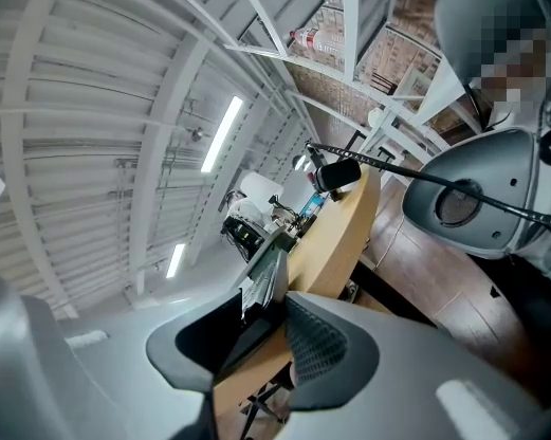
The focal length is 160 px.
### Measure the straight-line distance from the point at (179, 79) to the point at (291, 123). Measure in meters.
They're about 3.603 meters apart.

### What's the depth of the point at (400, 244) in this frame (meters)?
About 1.257 meters from the camera.

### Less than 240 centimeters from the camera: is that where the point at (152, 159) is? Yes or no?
Yes.

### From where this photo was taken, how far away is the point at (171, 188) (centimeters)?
I'd estimate 261.3 centimeters.

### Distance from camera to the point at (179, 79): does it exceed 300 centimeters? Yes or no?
No.

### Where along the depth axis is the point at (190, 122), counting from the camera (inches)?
It's about 80.9 inches away.

